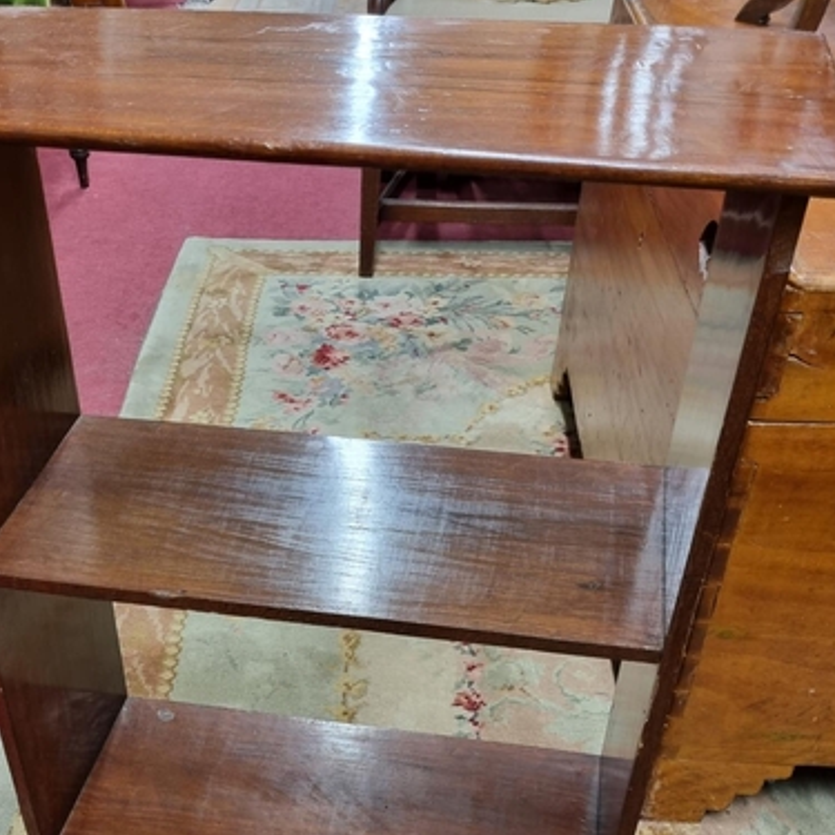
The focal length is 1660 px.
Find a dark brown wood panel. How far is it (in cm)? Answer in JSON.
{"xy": [350, 537], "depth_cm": 167.4}
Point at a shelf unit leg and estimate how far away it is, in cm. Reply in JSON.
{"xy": [686, 555], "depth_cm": 153.0}
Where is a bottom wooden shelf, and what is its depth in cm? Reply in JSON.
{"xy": [344, 820], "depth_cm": 194.3}
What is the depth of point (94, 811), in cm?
196.5
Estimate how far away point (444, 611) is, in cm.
158.9
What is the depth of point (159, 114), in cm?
137.7
